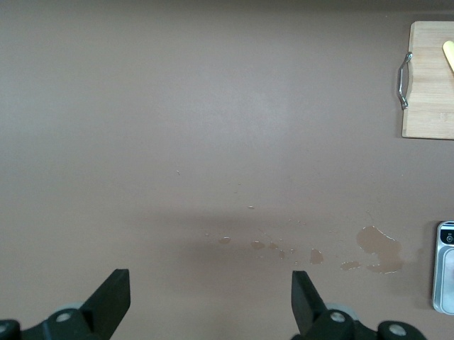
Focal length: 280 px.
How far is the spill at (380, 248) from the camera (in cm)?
65.1
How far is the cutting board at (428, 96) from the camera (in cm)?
57.7
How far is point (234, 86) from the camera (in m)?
0.594
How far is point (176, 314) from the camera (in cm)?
63.5
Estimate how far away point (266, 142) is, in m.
0.601
